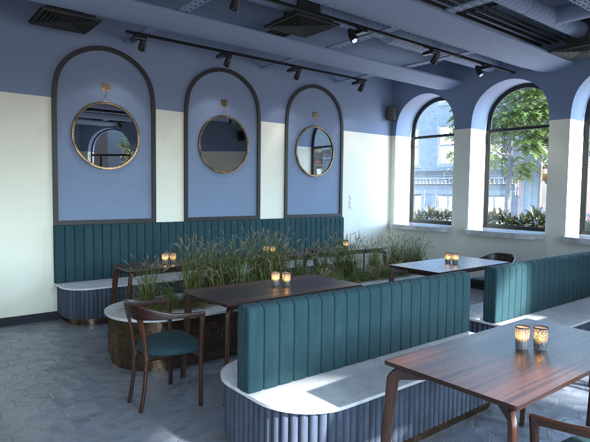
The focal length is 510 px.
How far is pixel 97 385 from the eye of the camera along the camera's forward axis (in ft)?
13.6

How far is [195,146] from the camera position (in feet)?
23.9

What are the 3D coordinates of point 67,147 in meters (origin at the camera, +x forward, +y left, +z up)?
(6.22, 2.77, 0.90)

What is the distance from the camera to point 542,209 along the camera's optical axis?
8141 mm

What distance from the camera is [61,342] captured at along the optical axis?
5316 millimetres

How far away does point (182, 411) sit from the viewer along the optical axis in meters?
3.69

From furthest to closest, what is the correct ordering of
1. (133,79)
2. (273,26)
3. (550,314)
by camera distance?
(133,79), (273,26), (550,314)

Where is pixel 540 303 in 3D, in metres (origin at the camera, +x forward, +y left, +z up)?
(5.02, -2.41, -0.81)

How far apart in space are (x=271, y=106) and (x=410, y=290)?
5064 millimetres

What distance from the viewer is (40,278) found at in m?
6.10

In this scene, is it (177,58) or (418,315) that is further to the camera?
(177,58)

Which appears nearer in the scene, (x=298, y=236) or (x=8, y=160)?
(x=8, y=160)

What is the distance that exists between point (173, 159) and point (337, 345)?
4.57 m

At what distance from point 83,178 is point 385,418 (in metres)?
5.10

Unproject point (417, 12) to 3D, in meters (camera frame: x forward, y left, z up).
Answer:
(5.17, -1.24, 2.11)

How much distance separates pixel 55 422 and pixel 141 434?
2.18 feet

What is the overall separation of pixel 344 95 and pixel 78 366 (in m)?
6.36

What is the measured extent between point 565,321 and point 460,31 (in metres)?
3.27

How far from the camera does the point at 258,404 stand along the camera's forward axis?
287 centimetres

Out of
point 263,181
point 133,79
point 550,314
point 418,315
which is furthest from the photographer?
point 263,181

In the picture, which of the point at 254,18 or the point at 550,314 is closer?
the point at 550,314

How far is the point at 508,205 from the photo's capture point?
8583mm

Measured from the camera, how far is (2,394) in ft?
13.0
